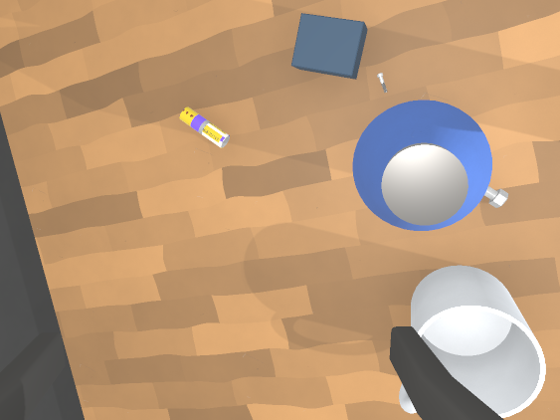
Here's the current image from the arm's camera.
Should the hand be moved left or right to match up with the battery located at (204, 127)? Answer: Left.
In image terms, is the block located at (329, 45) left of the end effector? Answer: No.
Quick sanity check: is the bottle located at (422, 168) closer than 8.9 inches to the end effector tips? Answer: Yes.
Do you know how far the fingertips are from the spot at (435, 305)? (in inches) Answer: Approximately 8 inches.
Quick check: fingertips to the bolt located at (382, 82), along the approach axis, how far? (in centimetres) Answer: Approximately 24 centimetres.
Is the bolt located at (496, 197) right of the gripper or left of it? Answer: Right.
